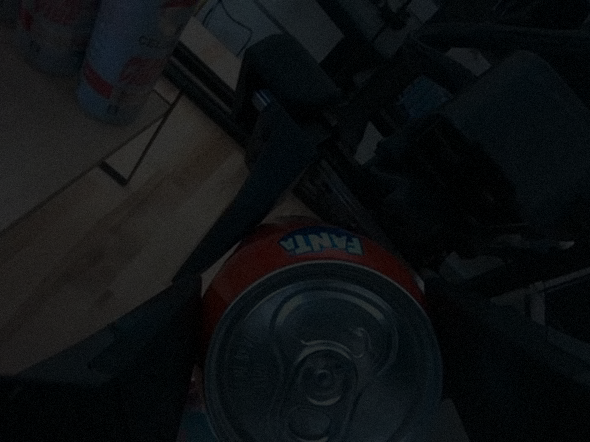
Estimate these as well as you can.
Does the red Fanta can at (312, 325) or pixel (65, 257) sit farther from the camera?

pixel (65, 257)

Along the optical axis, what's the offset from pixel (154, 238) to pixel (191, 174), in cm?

8.1

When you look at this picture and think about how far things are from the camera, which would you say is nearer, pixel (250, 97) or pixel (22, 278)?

pixel (250, 97)

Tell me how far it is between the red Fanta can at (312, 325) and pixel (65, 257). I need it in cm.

40.2

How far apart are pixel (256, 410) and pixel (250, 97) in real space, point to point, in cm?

13.8

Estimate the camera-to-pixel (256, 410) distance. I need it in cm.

8.8

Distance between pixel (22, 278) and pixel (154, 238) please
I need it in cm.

14.6

